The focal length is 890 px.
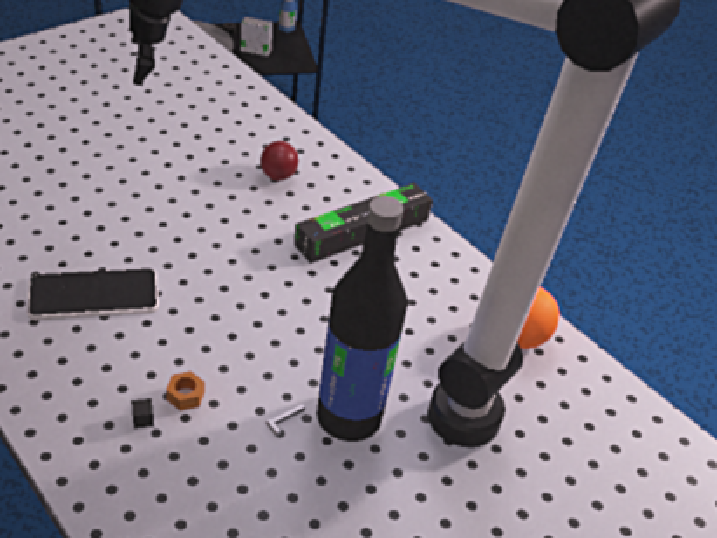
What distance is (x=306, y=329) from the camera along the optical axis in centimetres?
109.7

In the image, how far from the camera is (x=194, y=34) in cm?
160.3

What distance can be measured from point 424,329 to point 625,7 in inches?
21.70

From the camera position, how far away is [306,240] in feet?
3.854

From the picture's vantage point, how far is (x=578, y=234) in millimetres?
2430

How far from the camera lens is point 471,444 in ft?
3.226

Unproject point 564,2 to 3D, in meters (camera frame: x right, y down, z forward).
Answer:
(0.146, -0.189, 0.668)

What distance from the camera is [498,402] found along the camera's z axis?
3.282 ft

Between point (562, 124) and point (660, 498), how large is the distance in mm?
467

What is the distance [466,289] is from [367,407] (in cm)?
30.4

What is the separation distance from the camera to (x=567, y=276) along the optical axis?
7.542 ft

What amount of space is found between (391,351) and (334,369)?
64mm

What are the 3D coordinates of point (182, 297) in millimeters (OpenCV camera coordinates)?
(-224, 36, 1112)

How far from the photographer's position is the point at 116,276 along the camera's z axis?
1.115 metres

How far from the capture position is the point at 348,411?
0.942m

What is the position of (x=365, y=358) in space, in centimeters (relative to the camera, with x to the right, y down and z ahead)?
(0.7, 9.0, 88.5)
